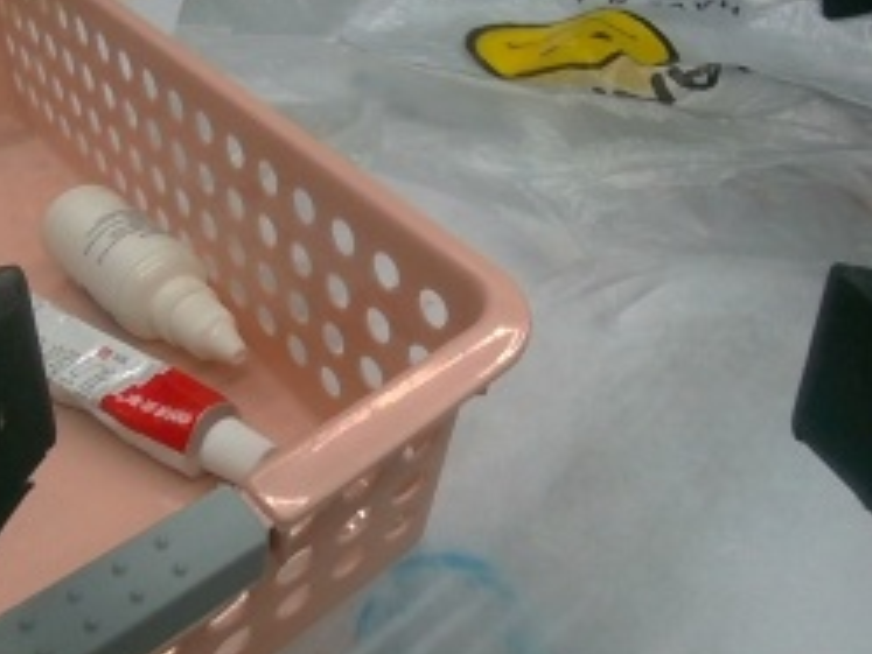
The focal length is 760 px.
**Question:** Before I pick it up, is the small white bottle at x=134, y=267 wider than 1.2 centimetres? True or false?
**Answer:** true

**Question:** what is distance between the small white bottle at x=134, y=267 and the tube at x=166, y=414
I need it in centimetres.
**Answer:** Approximately 5.0 centimetres.

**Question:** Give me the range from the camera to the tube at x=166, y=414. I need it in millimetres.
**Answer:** 195 millimetres from the camera.

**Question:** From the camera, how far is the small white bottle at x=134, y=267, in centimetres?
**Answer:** Its depth is about 22.1 centimetres.

